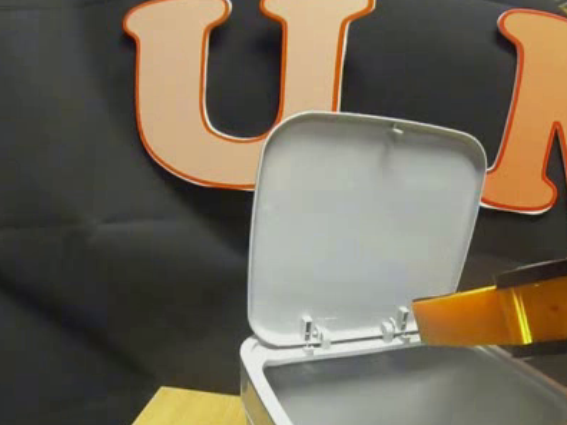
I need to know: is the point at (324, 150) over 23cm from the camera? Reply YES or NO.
YES
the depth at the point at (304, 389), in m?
0.391
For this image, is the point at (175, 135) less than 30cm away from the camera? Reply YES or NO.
NO
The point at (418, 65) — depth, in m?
0.528
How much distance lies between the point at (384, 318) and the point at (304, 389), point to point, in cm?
10.7
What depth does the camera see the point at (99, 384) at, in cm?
70.9
